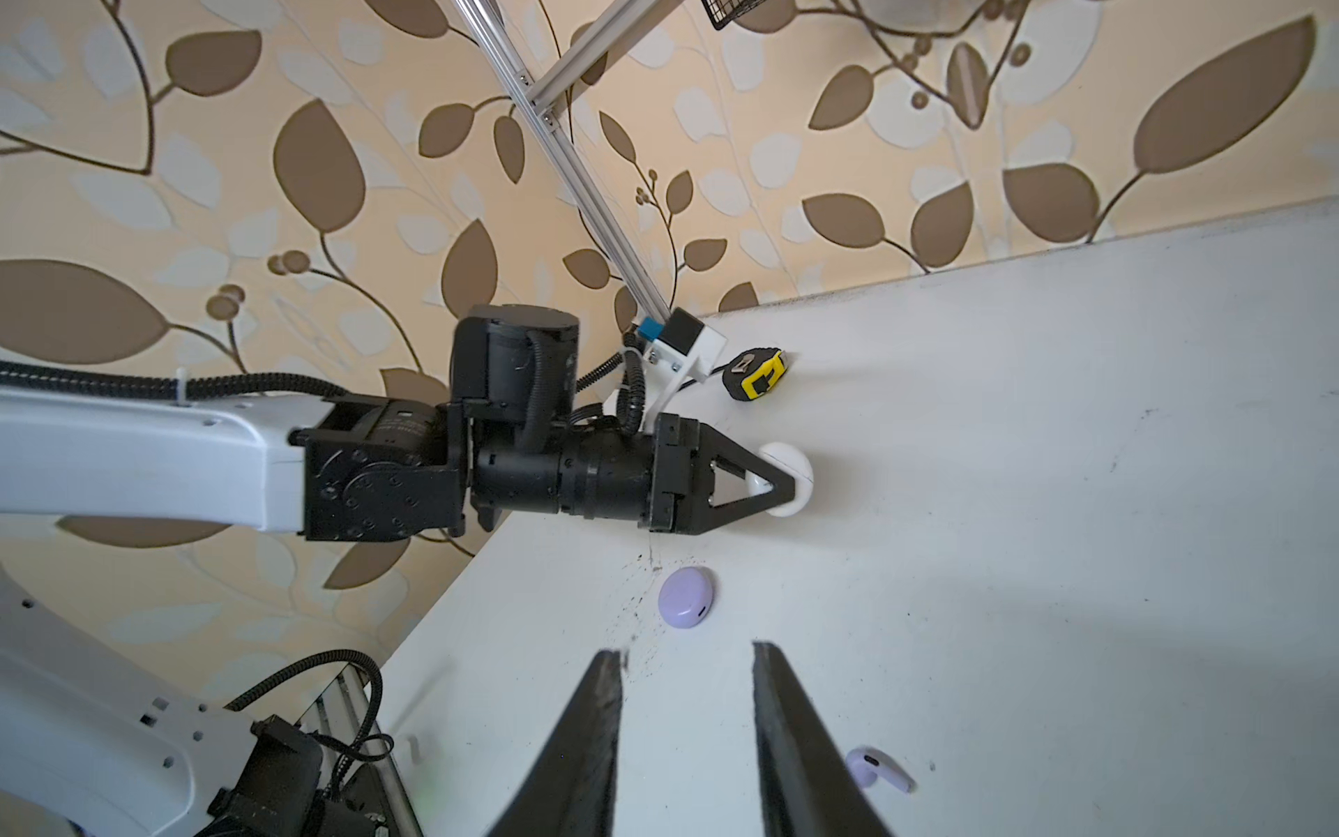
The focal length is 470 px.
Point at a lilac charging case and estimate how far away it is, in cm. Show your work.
Location: (685, 591)
Opposite edges: (658, 597), (712, 597)
Apparent size = 712 - 658 = 54 px
True size: about 4.9 cm
Distance from the camera = focal length * true size / apparent size = 470 * 4.9 / 54 = 42.6 cm
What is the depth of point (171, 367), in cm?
51.3
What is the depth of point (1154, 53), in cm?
38.4
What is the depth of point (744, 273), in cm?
78.5
